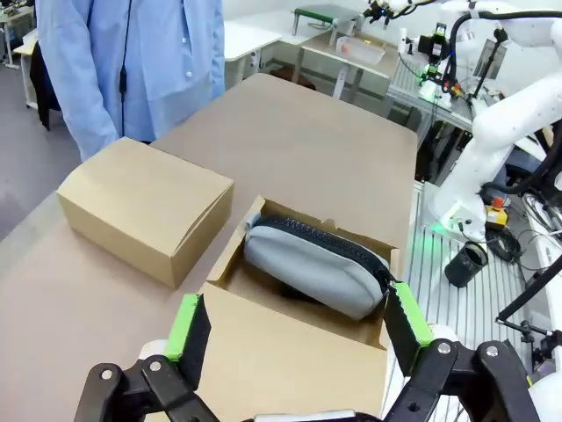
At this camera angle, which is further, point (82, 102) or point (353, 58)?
point (353, 58)

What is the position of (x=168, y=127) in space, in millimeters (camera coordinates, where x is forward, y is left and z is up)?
(717, 272, 211)

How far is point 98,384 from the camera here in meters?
0.08

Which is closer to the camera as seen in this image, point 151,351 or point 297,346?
point 151,351

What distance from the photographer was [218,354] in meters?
0.33

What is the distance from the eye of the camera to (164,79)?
623 millimetres

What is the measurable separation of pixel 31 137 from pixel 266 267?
2.09 meters

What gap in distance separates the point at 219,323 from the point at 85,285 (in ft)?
0.77

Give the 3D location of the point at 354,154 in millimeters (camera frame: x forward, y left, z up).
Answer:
(853, -202, 169)

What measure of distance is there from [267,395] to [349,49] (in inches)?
78.75

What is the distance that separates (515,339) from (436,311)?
11.38 inches

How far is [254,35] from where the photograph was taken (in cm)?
155.7

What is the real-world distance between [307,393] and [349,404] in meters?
0.05

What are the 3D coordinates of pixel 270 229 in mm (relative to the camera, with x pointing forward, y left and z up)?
(450, 15, -20)

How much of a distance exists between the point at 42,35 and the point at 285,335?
2.082 ft

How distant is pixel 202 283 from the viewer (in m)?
0.48

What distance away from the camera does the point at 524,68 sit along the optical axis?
223.7 cm

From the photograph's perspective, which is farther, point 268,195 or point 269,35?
point 269,35

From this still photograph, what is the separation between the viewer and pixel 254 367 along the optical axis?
12.89 inches

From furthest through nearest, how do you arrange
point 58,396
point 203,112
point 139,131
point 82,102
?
point 203,112, point 139,131, point 82,102, point 58,396

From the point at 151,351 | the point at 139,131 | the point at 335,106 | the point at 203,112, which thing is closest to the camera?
the point at 151,351

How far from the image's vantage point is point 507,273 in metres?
0.90

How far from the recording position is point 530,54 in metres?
2.13
